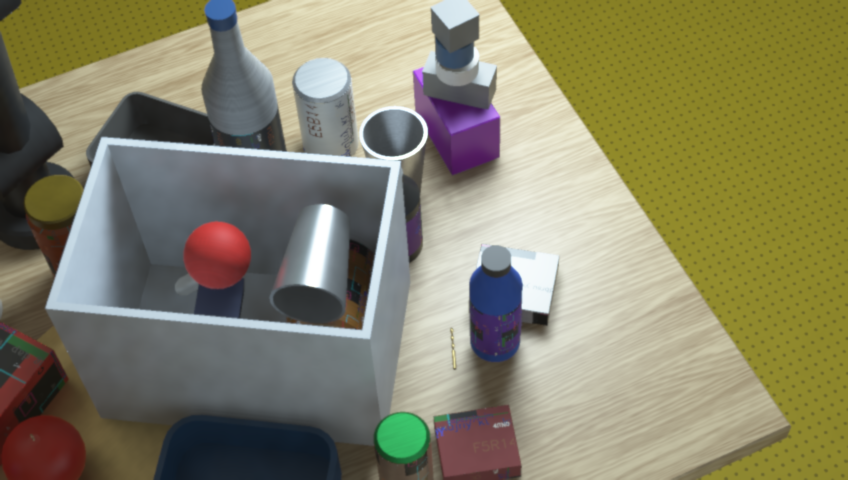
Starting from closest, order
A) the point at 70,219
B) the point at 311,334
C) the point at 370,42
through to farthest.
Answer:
the point at 311,334
the point at 70,219
the point at 370,42

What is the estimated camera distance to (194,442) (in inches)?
55.26

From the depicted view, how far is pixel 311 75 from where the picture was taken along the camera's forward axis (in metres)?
1.53

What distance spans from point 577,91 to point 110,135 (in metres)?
1.45

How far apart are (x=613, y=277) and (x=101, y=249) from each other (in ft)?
1.80

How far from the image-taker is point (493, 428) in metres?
1.38

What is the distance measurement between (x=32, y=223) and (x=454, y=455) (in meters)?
0.49

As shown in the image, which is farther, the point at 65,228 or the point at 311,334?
the point at 65,228

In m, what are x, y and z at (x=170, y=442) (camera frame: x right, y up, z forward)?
(-0.251, -0.201, 1.359)

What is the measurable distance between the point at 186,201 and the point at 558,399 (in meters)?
0.44

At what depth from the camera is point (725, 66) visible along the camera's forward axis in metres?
2.89

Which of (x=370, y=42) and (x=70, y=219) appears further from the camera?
(x=370, y=42)

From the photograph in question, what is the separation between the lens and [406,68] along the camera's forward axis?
66.55 inches

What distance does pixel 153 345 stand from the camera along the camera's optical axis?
128.4 cm

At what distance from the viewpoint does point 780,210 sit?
8.776 ft

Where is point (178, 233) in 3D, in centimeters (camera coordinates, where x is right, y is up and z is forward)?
(-26.4, 0.7, 147.6)

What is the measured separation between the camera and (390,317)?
1.36 meters
